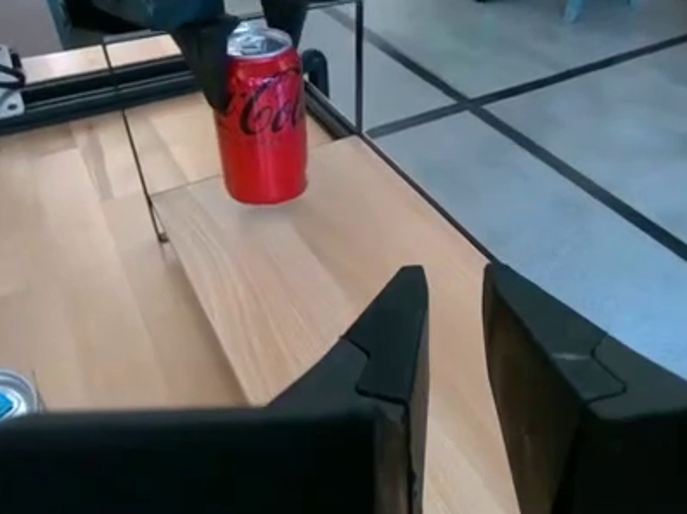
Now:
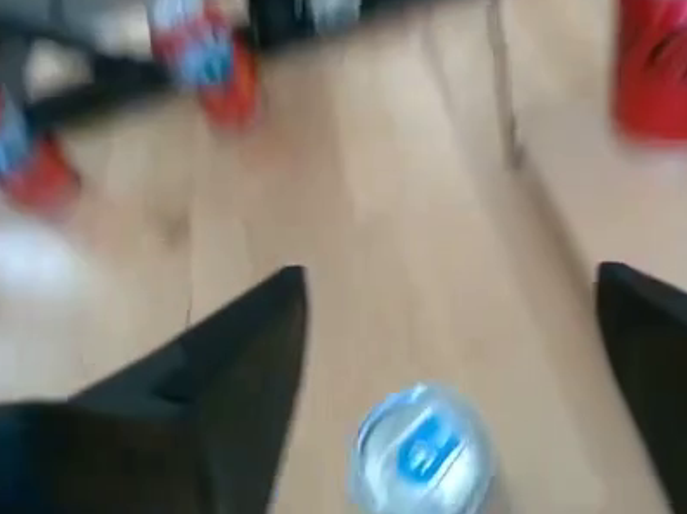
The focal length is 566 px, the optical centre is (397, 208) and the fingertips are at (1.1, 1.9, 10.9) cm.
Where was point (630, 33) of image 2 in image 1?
[225, 103]
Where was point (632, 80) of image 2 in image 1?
[233, 146]
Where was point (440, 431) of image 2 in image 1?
out of view
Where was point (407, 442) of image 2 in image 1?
out of view
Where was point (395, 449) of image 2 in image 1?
out of view
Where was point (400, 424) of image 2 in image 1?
out of view
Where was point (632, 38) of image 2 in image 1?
[226, 107]
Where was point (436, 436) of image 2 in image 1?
out of view
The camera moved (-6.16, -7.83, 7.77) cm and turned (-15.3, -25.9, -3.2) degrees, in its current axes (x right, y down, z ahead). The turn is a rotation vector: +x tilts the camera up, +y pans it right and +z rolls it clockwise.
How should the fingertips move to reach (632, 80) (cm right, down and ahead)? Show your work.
Match in image 1: (233, 146)
Lens distortion: small
Corrected for the turn = (233, 146) rotated by (15.3, 25.9, 3.2) degrees = (502, -17)
Shift in x = 502 - 632 = -130 px
Pixels from centre = 502 - 397 = 105 px
Depth = (focal length * move right - pixels from centre * move ahead) / shift = (566 * (-6.16) - 105 * 7.77) / (-130) = (-3486.56 - 815.85) / (-130) = -4302.41 / (-130) = 33.1 cm
Right of the camera = (x - centre x) * depth / focal length = (632 - 397) * 33.1 / 566 = 13.7 cm
Down from the camera = (y - centre y) * depth / focal length = (80 - 208) * 33.1 / 566 = -7.5 cm
From the fingertips = (right, down, depth) - fingertips = (13.7, -7.5, 33.1) - (1.1, 1.9, 10.9) = (12.6, -9.4, 22.2) cm
Would closing now pinch that exact spot? no
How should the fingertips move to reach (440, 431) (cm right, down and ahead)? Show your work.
Match in image 1: out of view, so can't triangulate
Depth by eye: about 20.3 cm
Right of the camera = (x - centre x) * depth / focal length = (440 - 397) * 20.3 / 566 = 1.5 cm
Down from the camera = (y - centre y) * depth / focal length = (431 - 208) * 20.3 / 566 = 8.0 cm
From the fingertips = (right, down, depth) - fingertips = (1.5, 8.0, 20.3) - (1.1, 1.9, 10.9) = (0.4, 6.1, 9.4) cm
Would closing now pinch that exact spot? no
